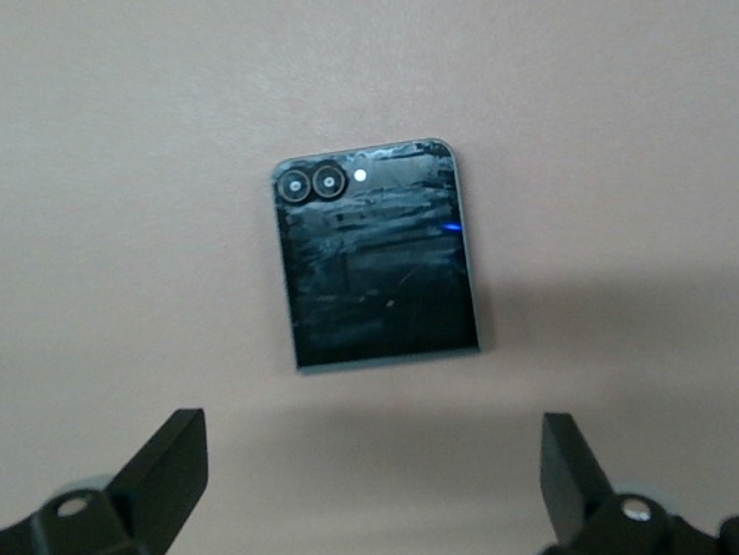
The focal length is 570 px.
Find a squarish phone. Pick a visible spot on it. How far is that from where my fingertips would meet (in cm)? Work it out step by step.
Where the fingertips would meet: at (379, 427), depth: about 16.4 cm
Squarish phone: at (376, 253), depth: about 22.3 cm
Ahead = object depth - fingertip depth = 22.3 - 16.4 = 5.9 cm
Right of the fingertips: about -0.5 cm
Down from the fingertips: about -4.7 cm
Distance = sqrt(ahead^2 + right^2 + down^2) = sqrt(5.9^2 + (-0.5)^2 + (-4.7)^2) = 7.6 cm
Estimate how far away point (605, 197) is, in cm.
22.4
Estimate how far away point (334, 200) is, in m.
0.224
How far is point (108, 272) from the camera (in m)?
0.243
